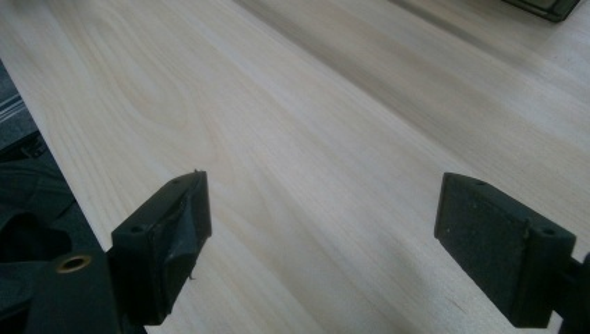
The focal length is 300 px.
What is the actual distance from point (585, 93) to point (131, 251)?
20.7cm

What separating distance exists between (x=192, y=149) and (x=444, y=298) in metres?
0.131

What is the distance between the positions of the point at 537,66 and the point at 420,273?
13.3 centimetres

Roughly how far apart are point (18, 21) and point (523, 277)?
0.325m

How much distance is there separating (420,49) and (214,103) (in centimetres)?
12.2

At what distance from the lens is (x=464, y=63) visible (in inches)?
6.56

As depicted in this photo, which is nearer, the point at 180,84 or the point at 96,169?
the point at 96,169

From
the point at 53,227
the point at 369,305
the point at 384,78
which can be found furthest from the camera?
the point at 53,227

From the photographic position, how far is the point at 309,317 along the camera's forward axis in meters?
0.115

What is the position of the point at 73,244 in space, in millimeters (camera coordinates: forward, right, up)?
(240, -177, -62)

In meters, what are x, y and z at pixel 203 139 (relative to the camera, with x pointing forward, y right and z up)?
(0.158, -0.047, 0.014)

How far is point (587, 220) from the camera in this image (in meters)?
0.123

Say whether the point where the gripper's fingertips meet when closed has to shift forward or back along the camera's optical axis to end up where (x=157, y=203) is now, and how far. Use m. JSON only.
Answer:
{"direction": "back", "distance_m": 0.038}

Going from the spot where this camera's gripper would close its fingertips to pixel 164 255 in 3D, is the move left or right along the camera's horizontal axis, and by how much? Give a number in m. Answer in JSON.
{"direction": "left", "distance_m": 0.038}

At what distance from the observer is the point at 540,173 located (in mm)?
134

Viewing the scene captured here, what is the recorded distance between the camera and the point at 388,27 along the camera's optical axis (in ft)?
0.607

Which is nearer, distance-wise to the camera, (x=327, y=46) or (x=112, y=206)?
(x=112, y=206)

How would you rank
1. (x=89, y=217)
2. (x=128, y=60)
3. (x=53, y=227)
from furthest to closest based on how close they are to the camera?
(x=53, y=227) → (x=128, y=60) → (x=89, y=217)

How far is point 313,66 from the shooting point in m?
0.175

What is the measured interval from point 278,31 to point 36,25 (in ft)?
0.592

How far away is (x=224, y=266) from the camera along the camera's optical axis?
0.127 meters

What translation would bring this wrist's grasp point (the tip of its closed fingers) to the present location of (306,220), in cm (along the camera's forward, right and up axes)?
(2.1, -0.3, -1.7)

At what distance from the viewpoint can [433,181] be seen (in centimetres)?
13.6

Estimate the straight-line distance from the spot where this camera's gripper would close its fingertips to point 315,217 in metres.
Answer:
0.026

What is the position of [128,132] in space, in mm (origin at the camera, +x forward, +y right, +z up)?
(165, -91, 19)

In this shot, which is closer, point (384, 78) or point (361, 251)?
point (361, 251)

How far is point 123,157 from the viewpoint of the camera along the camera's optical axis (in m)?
0.157
